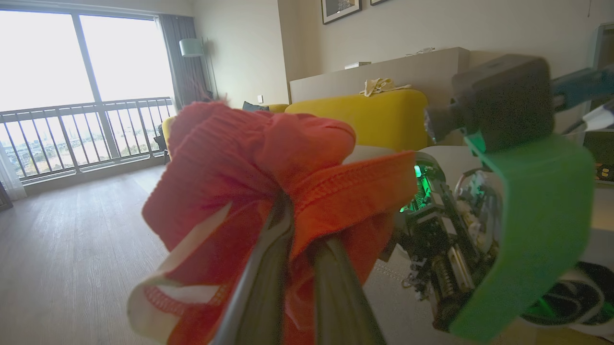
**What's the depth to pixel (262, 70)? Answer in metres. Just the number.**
2.453

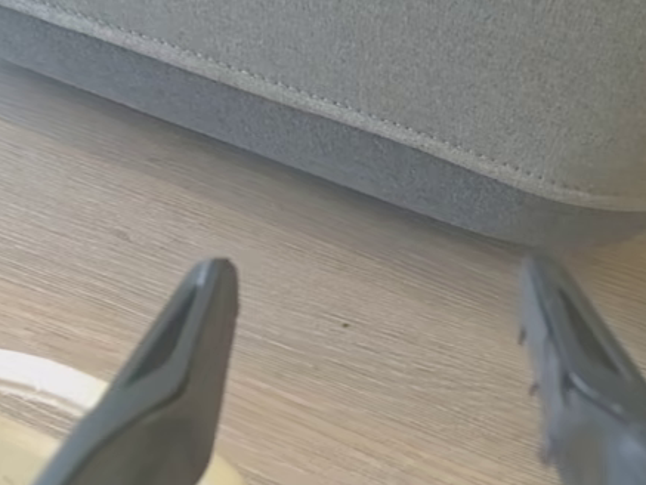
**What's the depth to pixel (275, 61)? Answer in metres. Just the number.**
0.354

